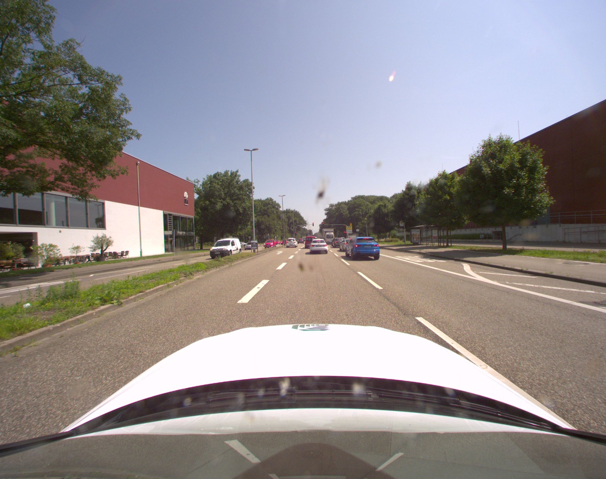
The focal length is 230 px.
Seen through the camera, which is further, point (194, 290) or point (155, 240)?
point (155, 240)

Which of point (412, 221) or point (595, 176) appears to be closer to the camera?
point (595, 176)

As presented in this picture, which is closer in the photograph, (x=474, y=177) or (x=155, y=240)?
(x=474, y=177)

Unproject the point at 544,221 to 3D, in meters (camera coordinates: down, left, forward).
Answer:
(-1.82, -26.30, 25.11)

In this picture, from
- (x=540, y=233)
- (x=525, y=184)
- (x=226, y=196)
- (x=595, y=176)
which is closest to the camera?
(x=525, y=184)

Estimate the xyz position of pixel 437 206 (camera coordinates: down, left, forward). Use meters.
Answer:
(-3.29, -13.67, 23.78)

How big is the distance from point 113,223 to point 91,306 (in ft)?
105

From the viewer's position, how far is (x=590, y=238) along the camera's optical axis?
19.5 m

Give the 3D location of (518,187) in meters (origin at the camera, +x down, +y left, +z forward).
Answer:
(-3.23, -13.66, 14.66)

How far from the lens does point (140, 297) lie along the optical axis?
19.7 ft

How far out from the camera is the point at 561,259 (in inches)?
429

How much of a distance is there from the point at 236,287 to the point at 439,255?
15187mm

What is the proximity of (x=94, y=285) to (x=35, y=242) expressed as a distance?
24.0 m

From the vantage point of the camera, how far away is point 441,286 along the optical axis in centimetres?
697

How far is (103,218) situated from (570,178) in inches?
2016

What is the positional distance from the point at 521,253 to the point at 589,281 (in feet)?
25.8

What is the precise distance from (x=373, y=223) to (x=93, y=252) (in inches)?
1691

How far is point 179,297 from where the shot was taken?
6.09 metres

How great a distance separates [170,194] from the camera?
40.8m

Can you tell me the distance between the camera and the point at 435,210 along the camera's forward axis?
23.8m

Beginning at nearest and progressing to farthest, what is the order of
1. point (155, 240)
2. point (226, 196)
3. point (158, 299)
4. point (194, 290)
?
point (158, 299)
point (194, 290)
point (155, 240)
point (226, 196)

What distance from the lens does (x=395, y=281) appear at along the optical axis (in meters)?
7.76

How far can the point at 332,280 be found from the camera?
26.8ft
